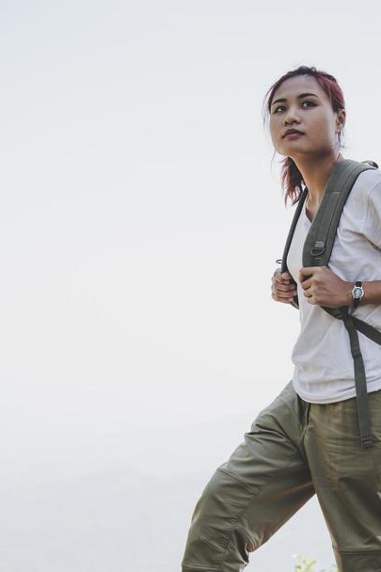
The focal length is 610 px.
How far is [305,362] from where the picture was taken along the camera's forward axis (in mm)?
2361

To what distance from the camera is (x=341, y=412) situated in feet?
7.27

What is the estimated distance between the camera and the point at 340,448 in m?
2.19

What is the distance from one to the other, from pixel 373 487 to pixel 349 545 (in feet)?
0.78

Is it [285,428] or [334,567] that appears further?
[334,567]

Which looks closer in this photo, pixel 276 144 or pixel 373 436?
pixel 373 436

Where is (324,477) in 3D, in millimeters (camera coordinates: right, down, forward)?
(506, 726, 2245)

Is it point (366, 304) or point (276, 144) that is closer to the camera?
point (366, 304)

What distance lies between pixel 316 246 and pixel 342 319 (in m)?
0.29

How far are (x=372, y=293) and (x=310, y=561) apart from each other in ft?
15.7

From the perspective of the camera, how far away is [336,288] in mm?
2213

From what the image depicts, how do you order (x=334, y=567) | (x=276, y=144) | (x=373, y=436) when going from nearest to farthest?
(x=373, y=436) → (x=276, y=144) → (x=334, y=567)

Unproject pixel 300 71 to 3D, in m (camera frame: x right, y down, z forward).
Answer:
(0.48, -0.92, 2.70)

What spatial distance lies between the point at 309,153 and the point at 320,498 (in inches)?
55.0

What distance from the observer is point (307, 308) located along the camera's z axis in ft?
7.94

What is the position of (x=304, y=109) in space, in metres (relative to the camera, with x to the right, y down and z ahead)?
(0.48, -0.73, 2.60)

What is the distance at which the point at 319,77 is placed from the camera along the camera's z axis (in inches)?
105

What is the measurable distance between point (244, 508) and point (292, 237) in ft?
3.75

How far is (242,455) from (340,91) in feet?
5.34

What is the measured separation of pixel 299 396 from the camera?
2.42 metres

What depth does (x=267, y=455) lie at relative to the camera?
243cm

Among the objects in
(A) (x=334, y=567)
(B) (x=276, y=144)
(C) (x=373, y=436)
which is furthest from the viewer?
(A) (x=334, y=567)

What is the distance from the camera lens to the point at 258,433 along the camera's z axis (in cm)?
253
